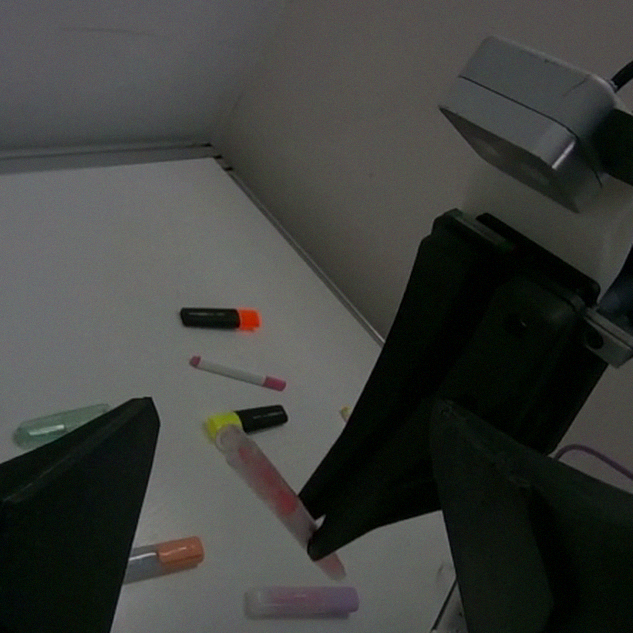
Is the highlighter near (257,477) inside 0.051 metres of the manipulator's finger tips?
Yep.
